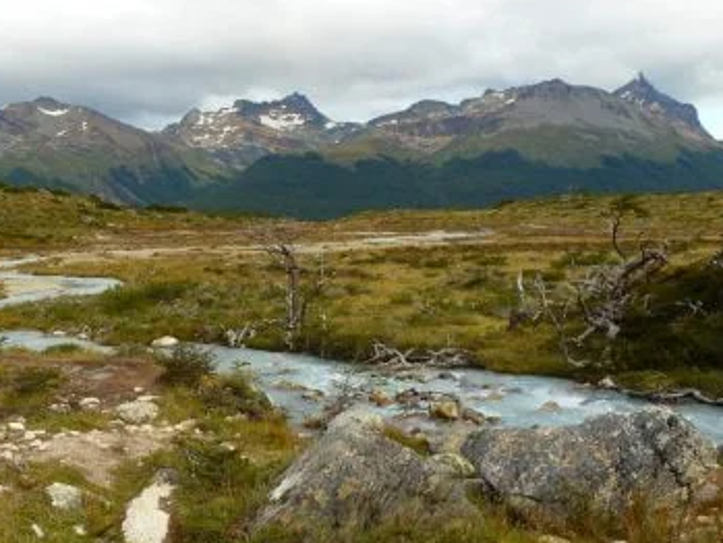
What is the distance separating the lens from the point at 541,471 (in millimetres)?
13344

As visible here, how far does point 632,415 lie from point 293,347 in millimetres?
19627

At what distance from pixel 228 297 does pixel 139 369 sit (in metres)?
18.7

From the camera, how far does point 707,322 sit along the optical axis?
28383 mm

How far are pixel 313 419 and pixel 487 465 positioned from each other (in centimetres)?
795

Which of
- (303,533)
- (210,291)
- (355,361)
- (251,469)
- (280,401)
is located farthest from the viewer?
(210,291)

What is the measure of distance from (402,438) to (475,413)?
4.45 m

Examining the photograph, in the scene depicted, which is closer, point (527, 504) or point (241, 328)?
point (527, 504)

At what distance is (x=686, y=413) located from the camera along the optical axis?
2304 cm

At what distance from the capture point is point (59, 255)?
73.9 m

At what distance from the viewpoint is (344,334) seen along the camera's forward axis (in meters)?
33.0

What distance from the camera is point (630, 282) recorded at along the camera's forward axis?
106 ft

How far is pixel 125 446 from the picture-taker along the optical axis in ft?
51.9

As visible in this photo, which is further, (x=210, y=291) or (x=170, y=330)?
(x=210, y=291)

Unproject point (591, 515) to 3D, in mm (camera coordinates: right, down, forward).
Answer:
(3293, 3493, 12641)

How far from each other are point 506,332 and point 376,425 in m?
20.0

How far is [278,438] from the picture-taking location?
1776cm

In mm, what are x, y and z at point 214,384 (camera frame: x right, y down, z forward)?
(-3651, 2798, 21374)

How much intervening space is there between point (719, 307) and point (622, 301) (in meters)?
3.25

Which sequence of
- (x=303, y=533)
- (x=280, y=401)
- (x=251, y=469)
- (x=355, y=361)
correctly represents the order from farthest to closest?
(x=355, y=361), (x=280, y=401), (x=251, y=469), (x=303, y=533)

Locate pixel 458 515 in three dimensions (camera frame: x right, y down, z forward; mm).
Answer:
(1309, 3287, 11823)

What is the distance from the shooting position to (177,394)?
804 inches

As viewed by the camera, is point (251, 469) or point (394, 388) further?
point (394, 388)
